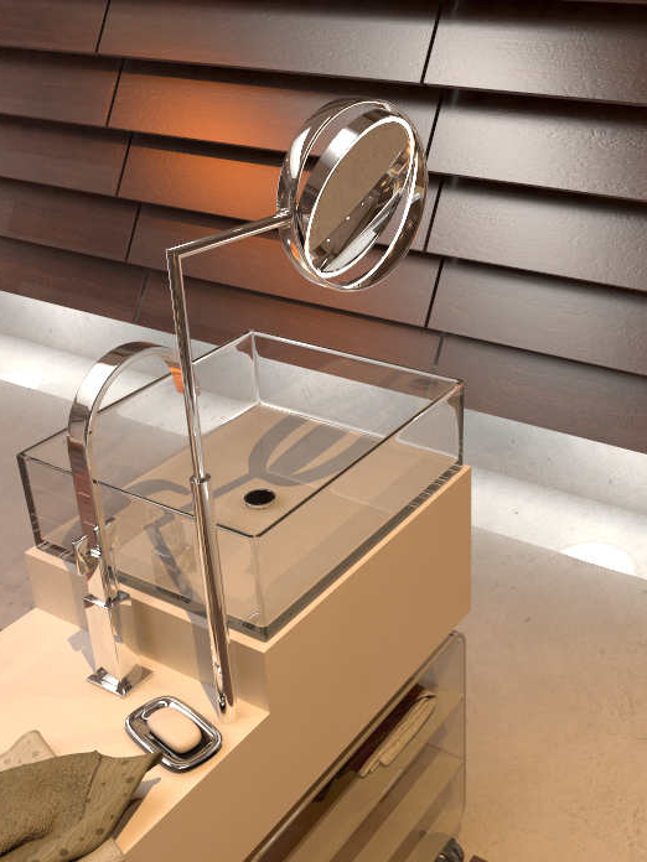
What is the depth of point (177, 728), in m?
1.084
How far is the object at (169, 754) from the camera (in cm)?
109.4
